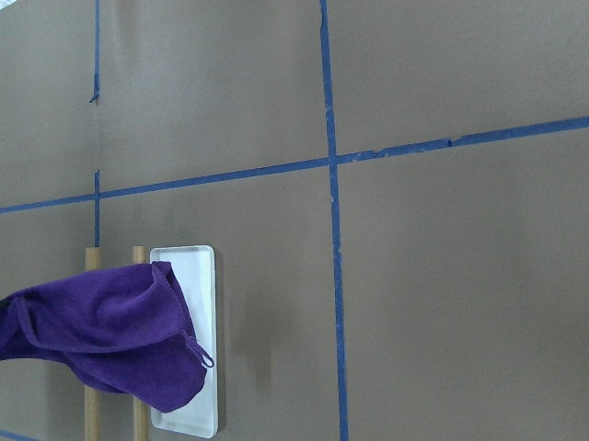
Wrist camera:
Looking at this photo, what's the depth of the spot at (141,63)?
Seen from the camera, the spot at (141,63) lies at a depth of 64.5 cm.
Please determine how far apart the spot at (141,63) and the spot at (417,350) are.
Between the spot at (141,63) and the spot at (417,350), the distance is 55.6 cm.
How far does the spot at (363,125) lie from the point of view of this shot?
In this image, the depth of the spot at (363,125) is roughly 47.4 cm.
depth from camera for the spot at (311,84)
The camera's distance to the spot at (311,84) comes out to 50.8 cm.
